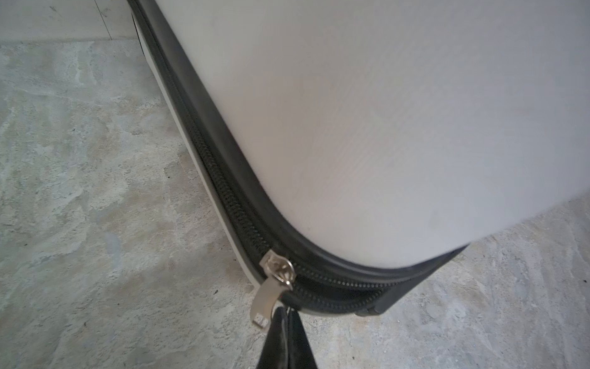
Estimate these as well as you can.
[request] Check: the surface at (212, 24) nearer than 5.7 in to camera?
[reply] Yes
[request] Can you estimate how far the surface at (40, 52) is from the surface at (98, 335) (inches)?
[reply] 14.1 in
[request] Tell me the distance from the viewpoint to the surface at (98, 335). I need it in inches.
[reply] 5.3 in
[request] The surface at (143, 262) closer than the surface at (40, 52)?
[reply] Yes
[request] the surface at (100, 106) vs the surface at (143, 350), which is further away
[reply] The surface at (100, 106)
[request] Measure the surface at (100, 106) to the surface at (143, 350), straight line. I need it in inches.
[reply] 10.1 in
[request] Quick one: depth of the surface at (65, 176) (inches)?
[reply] 7.5 in
